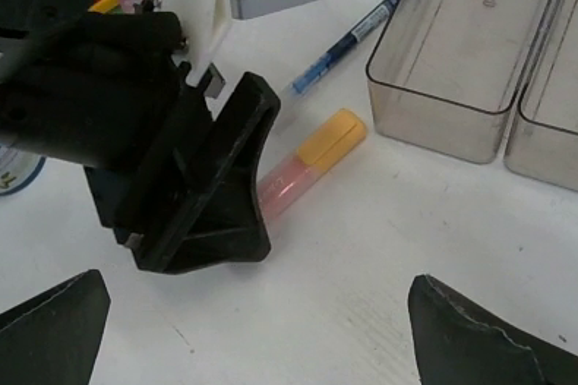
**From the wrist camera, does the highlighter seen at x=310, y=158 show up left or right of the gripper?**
That's right.

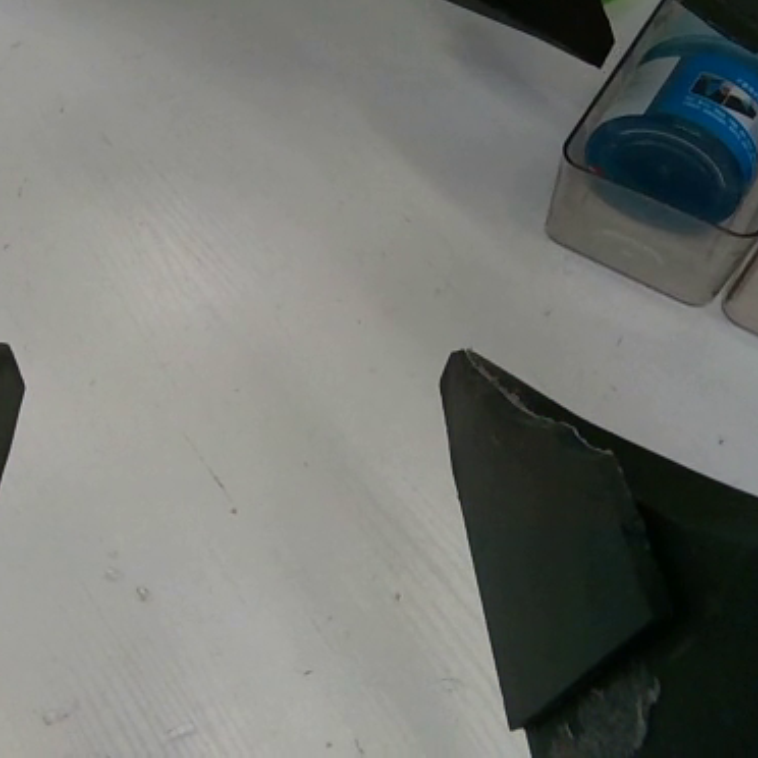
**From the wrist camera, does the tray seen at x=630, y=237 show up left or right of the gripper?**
That's right.

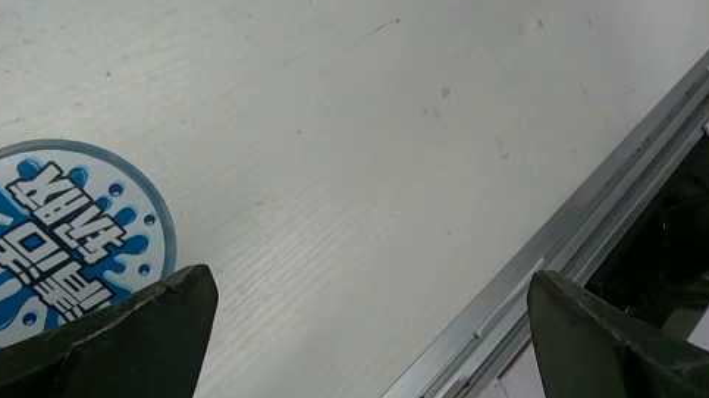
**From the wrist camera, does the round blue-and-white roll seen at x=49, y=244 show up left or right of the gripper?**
That's left.

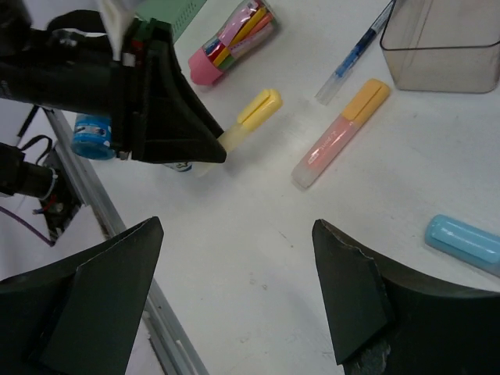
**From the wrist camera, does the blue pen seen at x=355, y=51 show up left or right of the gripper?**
That's right.

